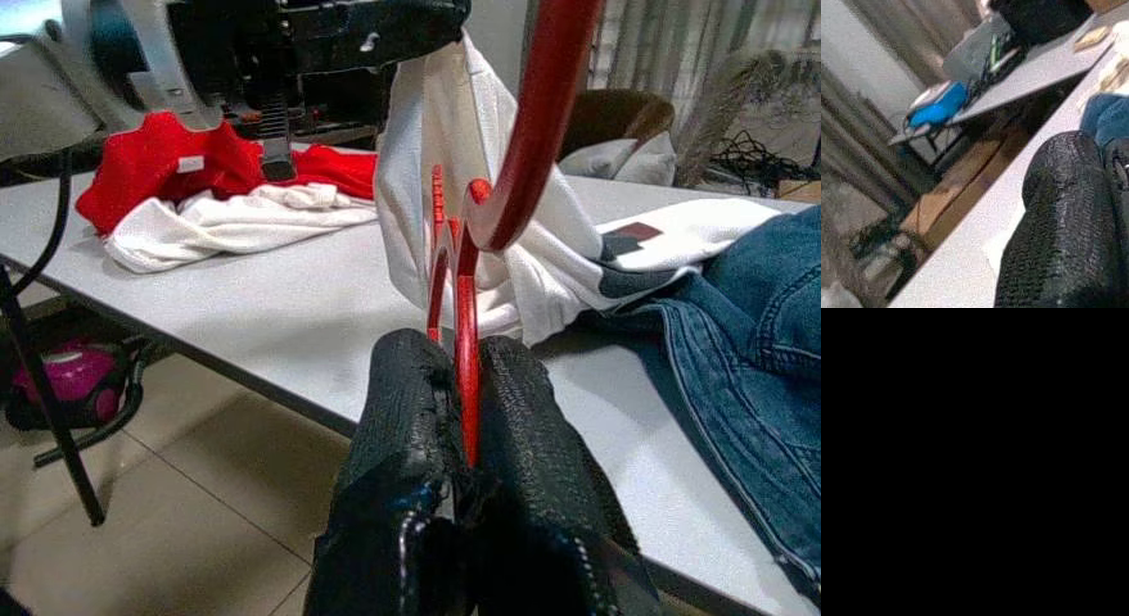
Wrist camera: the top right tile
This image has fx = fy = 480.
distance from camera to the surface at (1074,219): 65 millimetres.
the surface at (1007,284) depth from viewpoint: 64 millimetres.
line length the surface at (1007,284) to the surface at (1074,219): 12 millimetres.
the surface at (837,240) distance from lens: 1278 millimetres.
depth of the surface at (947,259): 687 millimetres.
